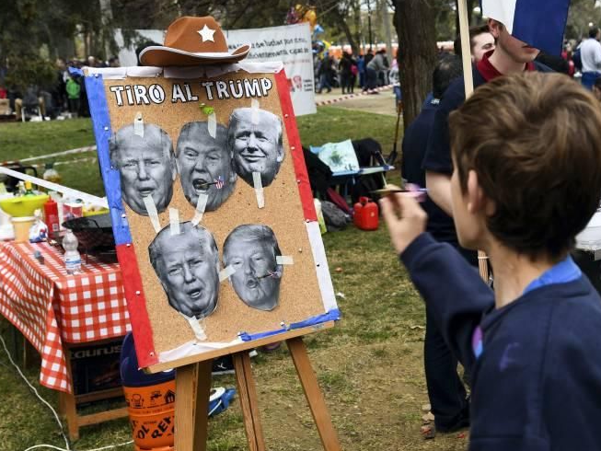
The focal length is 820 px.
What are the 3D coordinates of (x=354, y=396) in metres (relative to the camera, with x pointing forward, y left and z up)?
(4.65, -0.31, -0.97)

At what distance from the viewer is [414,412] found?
4377mm

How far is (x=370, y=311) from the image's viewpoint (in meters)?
6.14

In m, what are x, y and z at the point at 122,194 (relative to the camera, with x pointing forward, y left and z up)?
(2.92, 0.63, 0.11)

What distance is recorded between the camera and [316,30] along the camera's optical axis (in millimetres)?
22227

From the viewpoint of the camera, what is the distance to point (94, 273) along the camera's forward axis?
430 centimetres

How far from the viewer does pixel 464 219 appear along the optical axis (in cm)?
139

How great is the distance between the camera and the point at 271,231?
322 cm

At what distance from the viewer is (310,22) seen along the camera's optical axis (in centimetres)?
1244

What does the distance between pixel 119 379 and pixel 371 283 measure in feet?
8.91

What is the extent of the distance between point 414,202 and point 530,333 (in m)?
0.43

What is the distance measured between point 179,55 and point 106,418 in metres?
2.31

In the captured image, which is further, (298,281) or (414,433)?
(414,433)

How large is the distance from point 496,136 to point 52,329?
340 centimetres

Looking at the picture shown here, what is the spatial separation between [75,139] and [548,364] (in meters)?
19.4

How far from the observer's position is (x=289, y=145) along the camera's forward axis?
329cm

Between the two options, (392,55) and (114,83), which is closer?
(114,83)

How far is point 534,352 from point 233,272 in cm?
199

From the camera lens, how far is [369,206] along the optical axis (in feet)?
29.1

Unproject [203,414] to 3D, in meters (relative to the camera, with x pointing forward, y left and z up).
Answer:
(3.08, 0.36, -0.71)

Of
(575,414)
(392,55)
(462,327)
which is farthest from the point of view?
(392,55)

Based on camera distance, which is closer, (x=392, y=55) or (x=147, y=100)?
(x=147, y=100)

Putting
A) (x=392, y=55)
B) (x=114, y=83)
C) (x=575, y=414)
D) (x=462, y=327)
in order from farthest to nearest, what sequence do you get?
(x=392, y=55) > (x=114, y=83) > (x=462, y=327) > (x=575, y=414)
